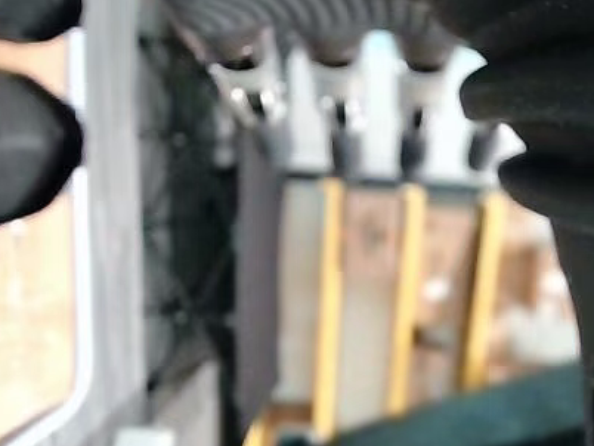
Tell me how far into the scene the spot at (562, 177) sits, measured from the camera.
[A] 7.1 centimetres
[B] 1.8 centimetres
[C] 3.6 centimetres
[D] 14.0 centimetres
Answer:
A
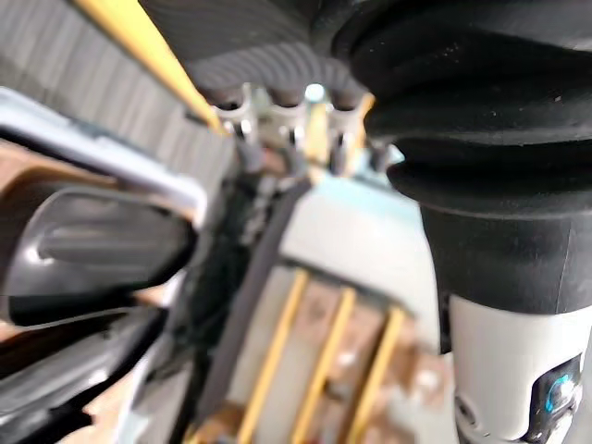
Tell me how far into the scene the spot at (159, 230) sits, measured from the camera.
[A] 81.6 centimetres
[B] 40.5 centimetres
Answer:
B
